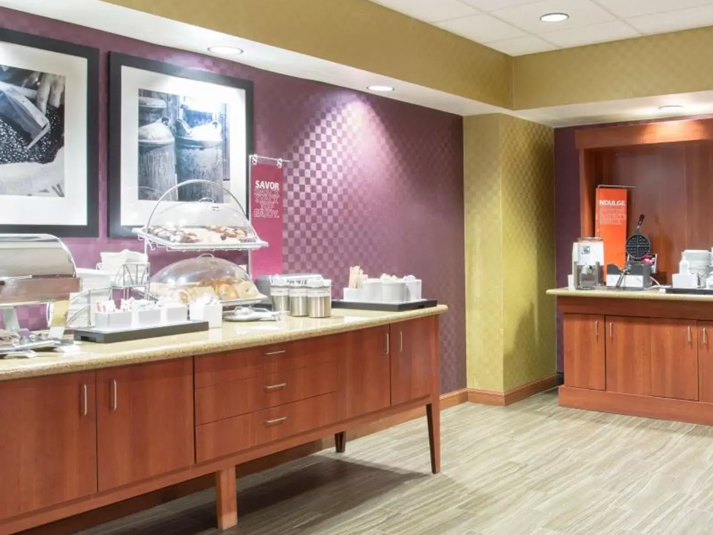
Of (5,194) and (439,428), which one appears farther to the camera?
(439,428)

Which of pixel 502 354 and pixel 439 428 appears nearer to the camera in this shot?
pixel 439 428

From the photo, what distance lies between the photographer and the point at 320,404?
13.1 ft

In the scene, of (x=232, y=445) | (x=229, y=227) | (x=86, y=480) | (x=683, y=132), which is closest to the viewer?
(x=86, y=480)

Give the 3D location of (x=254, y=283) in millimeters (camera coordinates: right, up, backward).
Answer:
(-609, -103, -4823)

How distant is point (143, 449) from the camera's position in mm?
3184

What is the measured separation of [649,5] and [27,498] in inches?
181

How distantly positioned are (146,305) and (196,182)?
3.52 ft

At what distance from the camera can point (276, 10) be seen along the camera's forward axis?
451 centimetres

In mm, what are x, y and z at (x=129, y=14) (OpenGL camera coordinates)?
(-1045, 1169, -3878)

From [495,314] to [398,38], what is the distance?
245 cm

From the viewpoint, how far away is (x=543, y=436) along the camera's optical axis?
5474 millimetres

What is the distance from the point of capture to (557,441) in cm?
532

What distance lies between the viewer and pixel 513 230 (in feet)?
22.0

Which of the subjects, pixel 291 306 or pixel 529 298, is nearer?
pixel 291 306

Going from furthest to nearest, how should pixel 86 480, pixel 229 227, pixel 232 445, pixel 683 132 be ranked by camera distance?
pixel 683 132, pixel 229 227, pixel 232 445, pixel 86 480

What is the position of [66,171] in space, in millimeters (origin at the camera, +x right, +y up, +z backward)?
(-1392, 455, -3993)

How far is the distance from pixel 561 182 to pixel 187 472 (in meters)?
5.11

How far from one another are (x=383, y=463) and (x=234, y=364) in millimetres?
1744

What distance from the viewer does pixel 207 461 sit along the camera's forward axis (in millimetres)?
3453

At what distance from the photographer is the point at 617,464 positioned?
15.5 feet

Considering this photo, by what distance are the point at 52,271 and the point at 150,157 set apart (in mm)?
1196

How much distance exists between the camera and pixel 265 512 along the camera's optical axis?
4.07 m
